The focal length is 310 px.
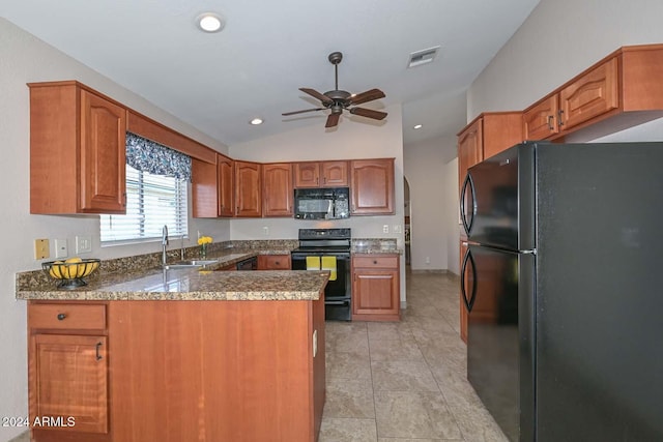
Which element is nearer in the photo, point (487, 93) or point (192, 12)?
point (192, 12)

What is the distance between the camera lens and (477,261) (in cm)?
210

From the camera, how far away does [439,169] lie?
23.4 ft

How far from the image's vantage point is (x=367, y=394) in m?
2.27

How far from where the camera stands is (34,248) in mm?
1806

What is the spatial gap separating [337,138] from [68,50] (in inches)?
124

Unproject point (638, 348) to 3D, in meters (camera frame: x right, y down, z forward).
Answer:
(1.45, 0.60, 1.46)

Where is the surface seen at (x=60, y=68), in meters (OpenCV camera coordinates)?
(-1.73, -0.97, 1.97)

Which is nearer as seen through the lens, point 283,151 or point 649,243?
point 649,243

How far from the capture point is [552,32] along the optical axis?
2.46 metres

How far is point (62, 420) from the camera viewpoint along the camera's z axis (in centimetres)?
168

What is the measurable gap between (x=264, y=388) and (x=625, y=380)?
1.74 metres

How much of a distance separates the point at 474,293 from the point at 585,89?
1374mm

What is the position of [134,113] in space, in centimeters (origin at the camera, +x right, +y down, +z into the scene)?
(-139, -76, 217)

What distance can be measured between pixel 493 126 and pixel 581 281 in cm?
149

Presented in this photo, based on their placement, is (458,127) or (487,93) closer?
(487,93)

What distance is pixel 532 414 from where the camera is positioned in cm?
154

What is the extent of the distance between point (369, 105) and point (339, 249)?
6.61ft

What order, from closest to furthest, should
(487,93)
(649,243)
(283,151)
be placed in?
(649,243)
(487,93)
(283,151)

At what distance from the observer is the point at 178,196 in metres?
3.45

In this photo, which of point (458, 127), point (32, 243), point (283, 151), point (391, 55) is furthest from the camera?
point (458, 127)

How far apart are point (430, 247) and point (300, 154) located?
4.07 meters

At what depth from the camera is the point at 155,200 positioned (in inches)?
121
